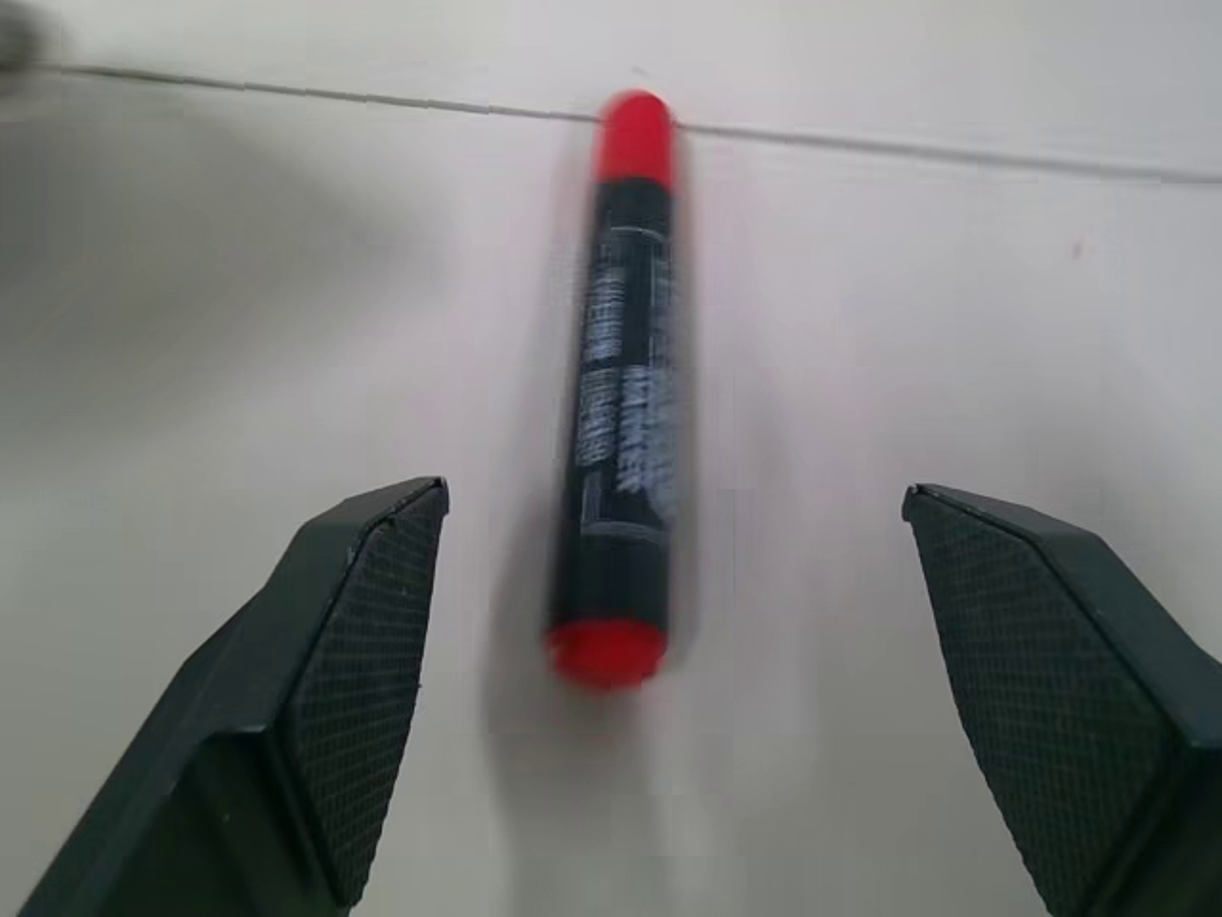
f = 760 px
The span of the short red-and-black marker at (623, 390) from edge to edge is 0.02 metres.
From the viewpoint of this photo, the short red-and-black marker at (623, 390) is 0.13 metres away.
